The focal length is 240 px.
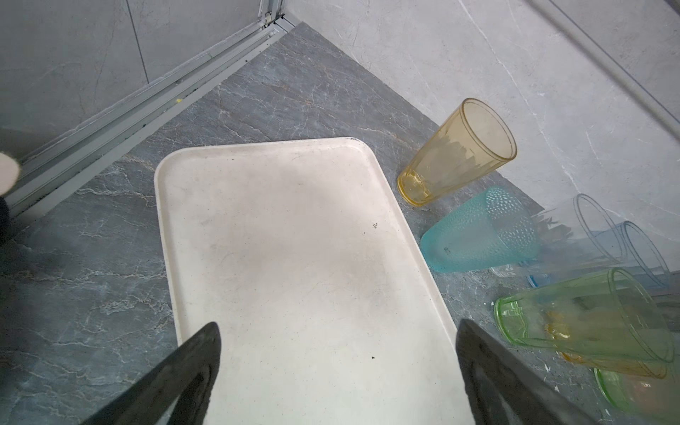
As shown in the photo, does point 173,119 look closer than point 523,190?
Yes

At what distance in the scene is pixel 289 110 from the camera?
0.346m

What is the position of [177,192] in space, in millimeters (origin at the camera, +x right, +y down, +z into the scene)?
(-162, -11, 238)

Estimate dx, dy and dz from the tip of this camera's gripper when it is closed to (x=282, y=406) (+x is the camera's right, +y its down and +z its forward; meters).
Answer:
(-0.048, 0.110, 0.106)

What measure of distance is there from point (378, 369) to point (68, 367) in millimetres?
246

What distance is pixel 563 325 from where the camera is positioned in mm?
269

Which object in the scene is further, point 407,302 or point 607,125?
point 607,125

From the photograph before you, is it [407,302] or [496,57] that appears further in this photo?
[496,57]

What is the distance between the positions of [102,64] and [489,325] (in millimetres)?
561

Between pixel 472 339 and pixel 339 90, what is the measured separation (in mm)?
403

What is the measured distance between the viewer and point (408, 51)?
1.470 ft

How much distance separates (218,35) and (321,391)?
49.4cm

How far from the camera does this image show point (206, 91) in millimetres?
303

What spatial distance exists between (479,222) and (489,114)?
0.135 m

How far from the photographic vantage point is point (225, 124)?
29.5 centimetres

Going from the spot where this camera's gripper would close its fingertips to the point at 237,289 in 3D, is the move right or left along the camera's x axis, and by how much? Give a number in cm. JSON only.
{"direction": "left", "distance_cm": 9.6}

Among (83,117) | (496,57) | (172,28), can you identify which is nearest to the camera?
(83,117)

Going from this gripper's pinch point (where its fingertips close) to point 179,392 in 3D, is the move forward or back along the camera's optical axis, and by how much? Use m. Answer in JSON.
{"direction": "back", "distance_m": 0.022}

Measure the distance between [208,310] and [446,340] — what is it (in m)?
0.266

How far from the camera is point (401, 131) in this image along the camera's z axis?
0.436 m

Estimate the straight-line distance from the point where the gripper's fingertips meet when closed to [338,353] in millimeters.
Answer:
166

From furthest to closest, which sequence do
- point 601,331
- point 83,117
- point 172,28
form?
point 172,28 > point 83,117 > point 601,331

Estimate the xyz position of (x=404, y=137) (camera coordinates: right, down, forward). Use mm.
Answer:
(119, -112, 432)

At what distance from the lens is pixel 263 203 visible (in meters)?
0.271

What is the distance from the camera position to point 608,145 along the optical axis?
0.436 m

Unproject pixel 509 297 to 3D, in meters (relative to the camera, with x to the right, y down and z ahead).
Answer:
(0.245, 0.127, 0.343)

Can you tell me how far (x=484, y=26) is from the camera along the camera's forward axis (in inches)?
15.22
